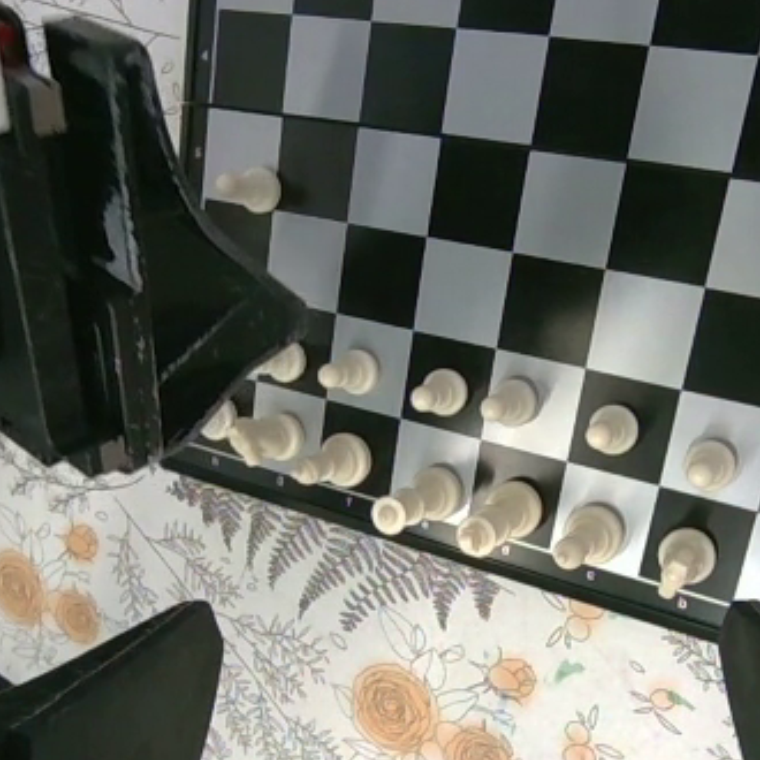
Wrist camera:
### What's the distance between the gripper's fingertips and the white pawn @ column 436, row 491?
Around 0.167 metres, I'd say.

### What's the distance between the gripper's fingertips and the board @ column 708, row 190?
Around 0.178 metres, I'd say.

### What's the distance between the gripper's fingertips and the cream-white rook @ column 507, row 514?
Around 0.151 metres, I'd say.

